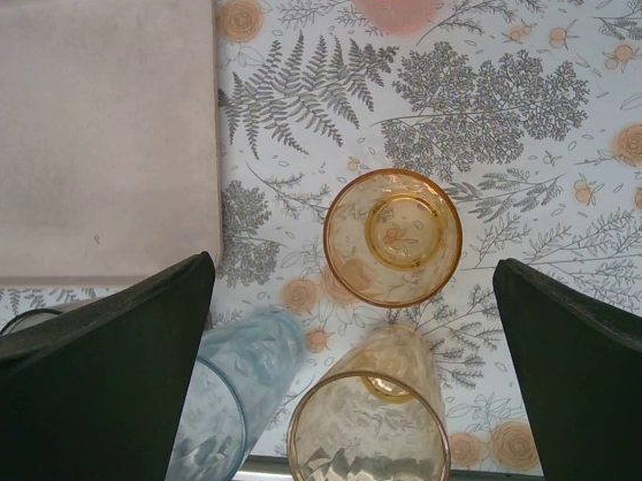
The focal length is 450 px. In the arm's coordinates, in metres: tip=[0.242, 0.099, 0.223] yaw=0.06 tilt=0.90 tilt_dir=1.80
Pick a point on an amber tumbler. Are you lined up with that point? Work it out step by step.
Amber tumbler: pixel (392, 236)
Spot straight below the gripper: (413, 237)
Gap right in the picture ~ -0.016 m
Gap up in the picture ~ 0.001 m
Picture right, in the arm's axes = (cos(yaw), sin(yaw)) = (cos(0.06), sin(0.06)) = (0.998, 0.060)
Picture up, in the arm's axes = (-sin(yaw), cos(yaw)) = (-0.060, 0.998)
Move = gap right * picture right + gap up * picture up = -0.016 * (0.998, 0.060) + 0.001 * (-0.060, 0.998) = (-0.016, 0.000) m
New position = tip + move = (0.242, 0.099) + (-0.016, 0.000) = (0.226, 0.099) m
Distance to move = sqrt((-0.016)**2 + 0.000**2) = 0.016 m
Lined up (within 0.02 m)? 0.016 < 0.02, so yes
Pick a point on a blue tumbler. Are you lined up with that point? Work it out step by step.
Blue tumbler: pixel (235, 396)
Spot straight below the gripper: (413, 237)
Gap right in the picture ~ -0.080 m
Gap up in the picture ~ -0.078 m
Picture right, in the arm's axes = (cos(yaw), sin(yaw)) = (cos(0.06), sin(0.06)) = (0.998, 0.060)
Picture up, in the arm's axes = (-sin(yaw), cos(yaw)) = (-0.060, 0.998)
Move = gap right * picture right + gap up * picture up = -0.080 * (0.998, 0.060) + (-0.078) * (-0.060, 0.998) = (-0.075, -0.083) m
New position = tip + move = (0.242, 0.099) + (-0.075, -0.083) = (0.167, 0.016) m
Distance to move = sqrt((-0.075)**2 + (-0.083)**2) = 0.112 m
Lined up (within 0.02 m)? 0.112 >= 0.02, so no
